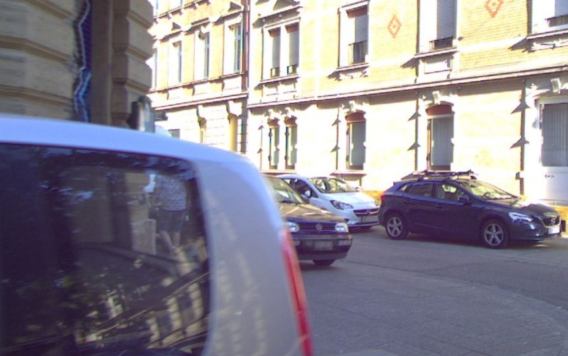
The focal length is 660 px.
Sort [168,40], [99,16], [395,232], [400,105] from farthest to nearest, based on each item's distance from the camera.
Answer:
[168,40], [400,105], [395,232], [99,16]

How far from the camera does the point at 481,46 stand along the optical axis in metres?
18.0

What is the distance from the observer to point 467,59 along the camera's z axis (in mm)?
18361

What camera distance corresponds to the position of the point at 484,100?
705 inches

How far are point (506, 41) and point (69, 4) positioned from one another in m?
14.3

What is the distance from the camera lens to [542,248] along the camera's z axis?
42.2ft

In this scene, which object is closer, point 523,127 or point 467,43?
point 523,127

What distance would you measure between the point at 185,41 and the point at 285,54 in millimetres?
7907

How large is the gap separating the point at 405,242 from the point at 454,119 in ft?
18.4

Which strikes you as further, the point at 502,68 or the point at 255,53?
the point at 255,53

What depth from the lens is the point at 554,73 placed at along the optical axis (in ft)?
53.1

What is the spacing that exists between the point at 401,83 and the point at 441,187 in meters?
6.03

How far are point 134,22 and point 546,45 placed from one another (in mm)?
12601

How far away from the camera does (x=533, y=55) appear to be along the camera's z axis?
54.8ft

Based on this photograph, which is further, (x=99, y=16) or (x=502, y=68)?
(x=502, y=68)

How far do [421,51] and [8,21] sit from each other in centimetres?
1616

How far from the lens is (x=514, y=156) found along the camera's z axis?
1710cm

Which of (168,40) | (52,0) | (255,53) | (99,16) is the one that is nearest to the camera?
(52,0)

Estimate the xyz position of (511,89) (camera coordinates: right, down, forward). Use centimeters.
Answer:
(602, -224, 1721)

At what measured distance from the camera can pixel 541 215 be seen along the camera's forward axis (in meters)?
13.2

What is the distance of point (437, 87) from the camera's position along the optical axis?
19129 millimetres

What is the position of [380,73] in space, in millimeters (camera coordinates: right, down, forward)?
(3115, -3238, 21150)

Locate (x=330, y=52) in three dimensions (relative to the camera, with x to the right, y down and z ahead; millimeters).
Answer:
(1648, -4221, 23124)
